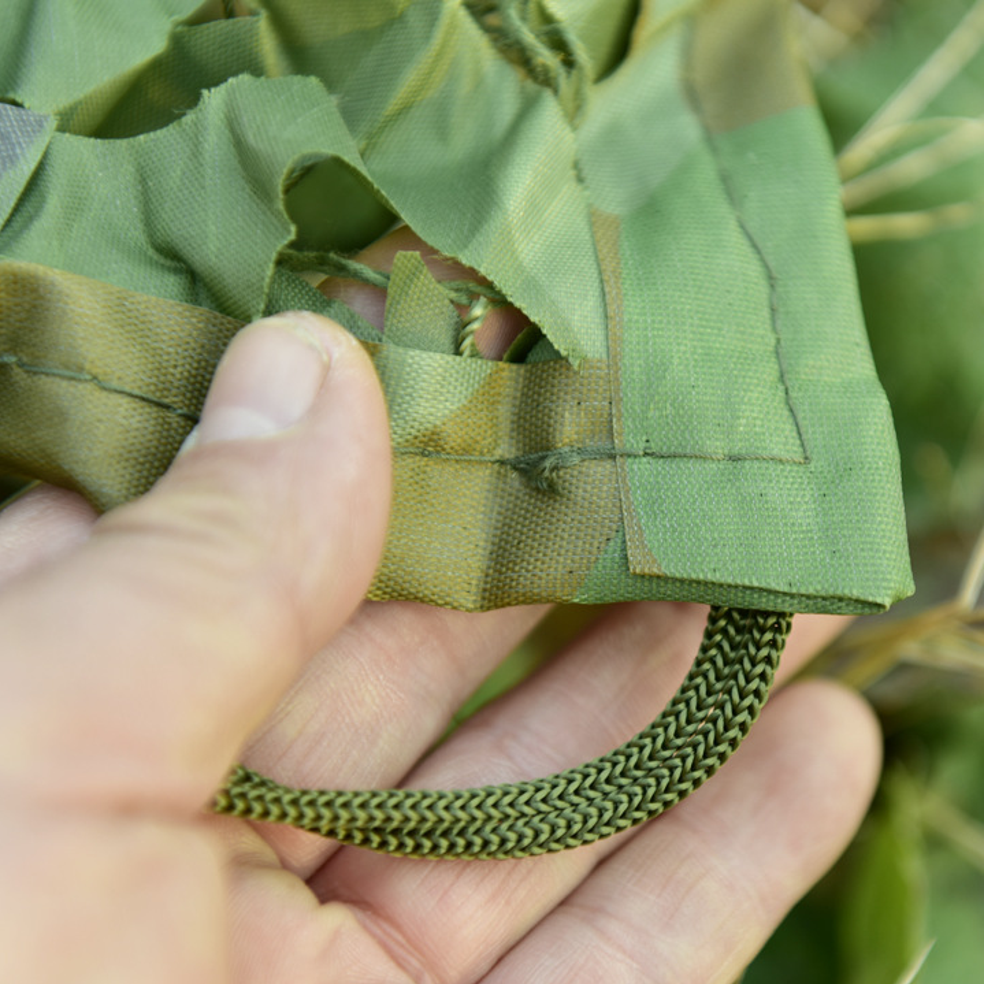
Prompt: Need depth of the braided green cord at (565, 793) from the camera. Reply in plain English.
Response: About 6.8 inches from the camera.

Prompt: What's the camera depth reading for the spot at pixel (483, 387)? Reply in plain English.
Response: It's about 6.7 inches away.

Prompt: What's the range from the camera to the spot at pixel (613, 21)? Reply in plain English.
Response: The depth is 7.4 inches.

Prompt: How far does the camera sit from the spot at pixel (169, 293)? Reply in plain English.
Response: Depth: 6.7 inches.

Prompt: camera to the spot at pixel (747, 888) distance pls
Reply in plain English.
Response: 7.6 inches from the camera.

Prompt: Let me check the distance from the spot at pixel (613, 21) to the braided green cord at (565, 793). Reply in plain English.
Response: They're about 3.8 inches apart.

